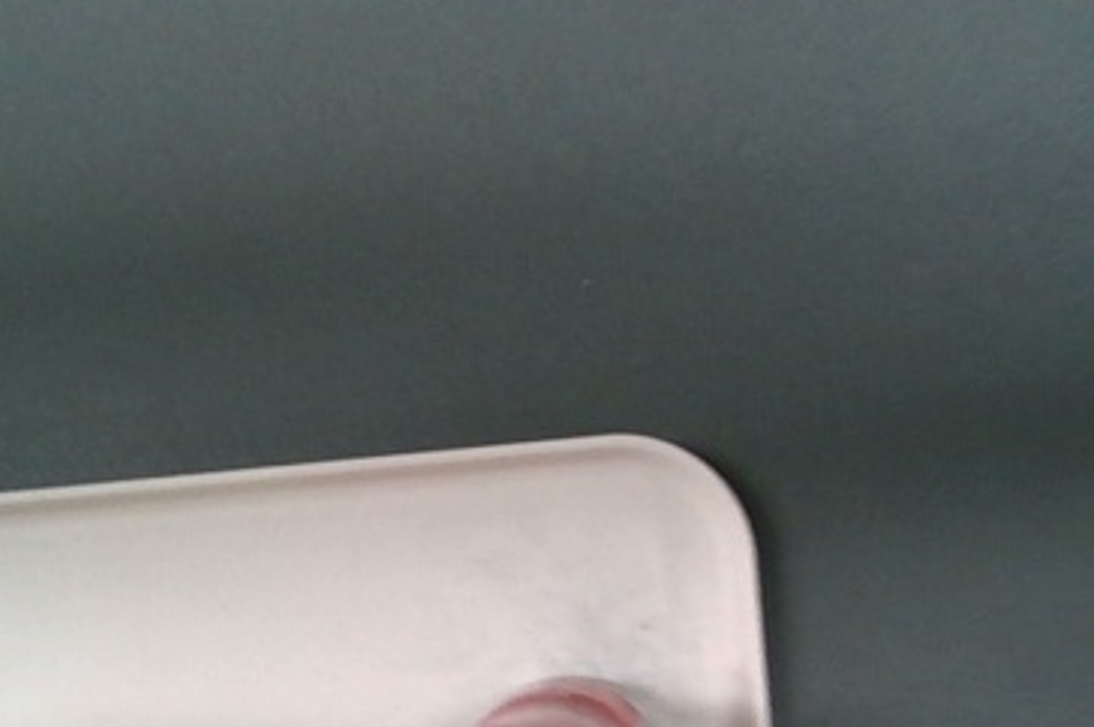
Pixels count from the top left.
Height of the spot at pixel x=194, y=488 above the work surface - 0.0 centimetres
